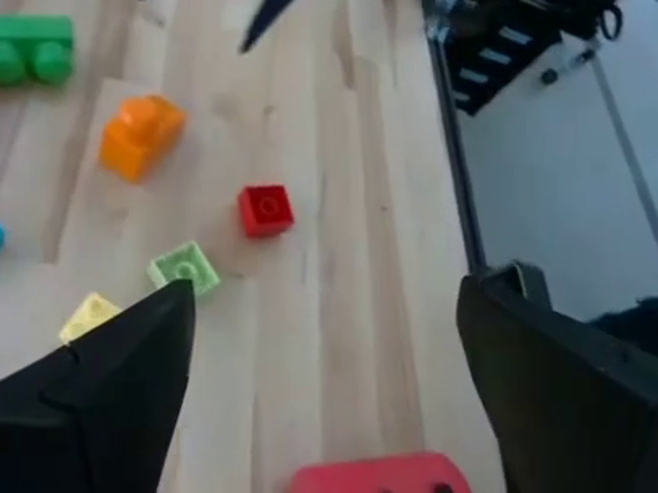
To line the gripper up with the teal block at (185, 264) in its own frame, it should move 73mm left and 90mm down.
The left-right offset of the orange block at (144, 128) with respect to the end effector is 99mm left.
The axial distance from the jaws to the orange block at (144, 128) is 230mm.
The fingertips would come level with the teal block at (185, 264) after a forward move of 200mm.
